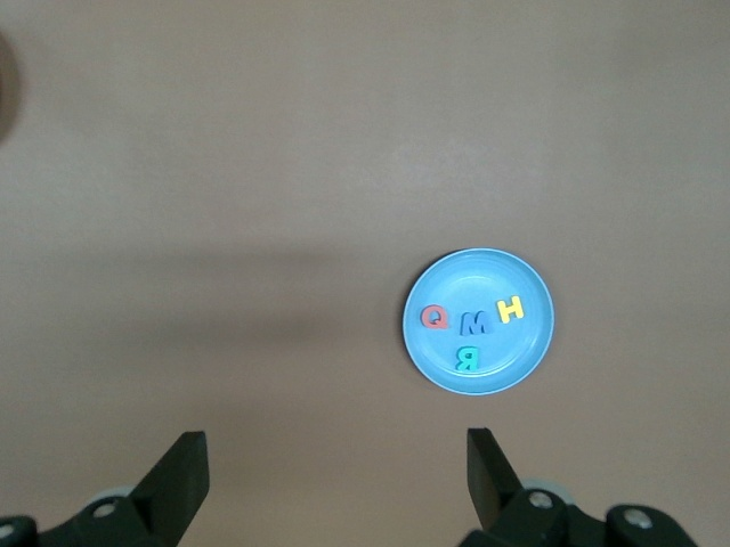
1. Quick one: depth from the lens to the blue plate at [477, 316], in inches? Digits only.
23
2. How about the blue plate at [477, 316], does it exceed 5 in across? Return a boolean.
True
